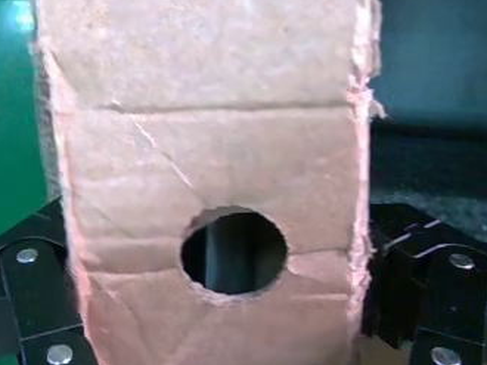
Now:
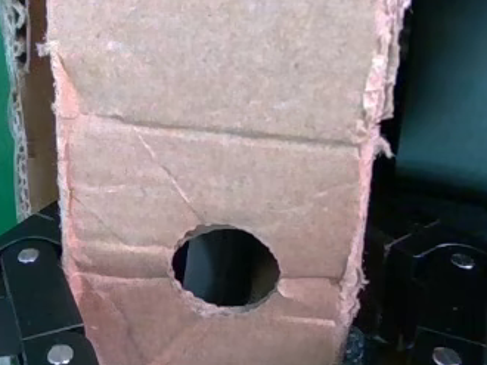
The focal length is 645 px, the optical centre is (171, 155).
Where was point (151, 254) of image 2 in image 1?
moved
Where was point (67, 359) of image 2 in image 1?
on the gripper
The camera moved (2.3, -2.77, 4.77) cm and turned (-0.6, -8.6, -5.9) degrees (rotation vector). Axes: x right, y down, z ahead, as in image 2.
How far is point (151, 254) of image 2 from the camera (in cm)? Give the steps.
Same point in image 1: it moved, so can't triangulate
Estimated depth ≈ 11.7 cm
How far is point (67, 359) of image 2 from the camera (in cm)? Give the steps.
Same point in image 1: it moves with the camera, so can't triangulate
Estimated depth ≈ 9.5 cm
